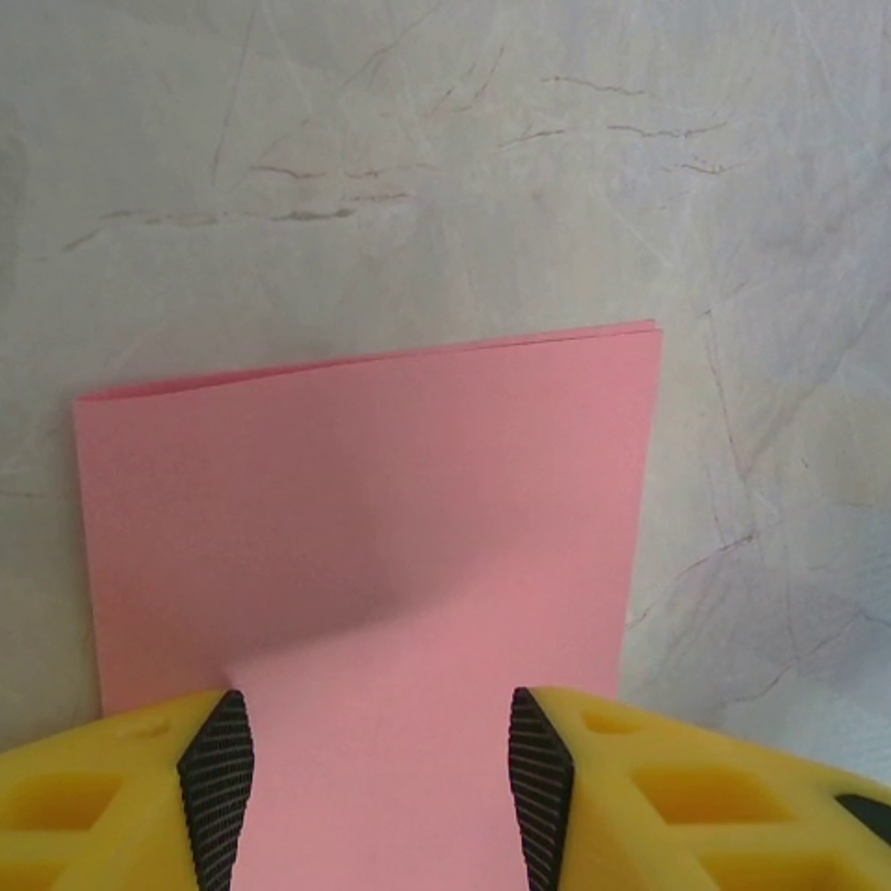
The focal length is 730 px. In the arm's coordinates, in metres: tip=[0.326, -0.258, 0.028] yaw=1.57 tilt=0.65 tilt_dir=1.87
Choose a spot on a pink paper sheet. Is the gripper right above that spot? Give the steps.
Pink paper sheet: at (375, 542)
Where the gripper would land: (330, 686)
Gap right in the image ≈ 0.007 m
Gap up in the image ≈ 0.020 m
Image right, in the arm's axes = (cos(yaw), sin(yaw)) = (cos(1.57), sin(1.57)) = (0.001, 1.000)
Image up, in the arm's axes = (-sin(yaw), cos(yaw)) = (-1.000, 0.001)
Move = gap right × image right + gap up × image up = 0.007 × (0.001, 1.000) + 0.020 × (-1.000, 0.001) = (-0.020, 0.007) m
Goal = tip + move = (0.326, -0.258) + (-0.020, 0.007) = (0.306, -0.251) m
Distance to move = √((-0.020)² + 0.007²) = 0.021 m
Lined up (within 0.02 m)? 0.021 ≥ 0.02, so no
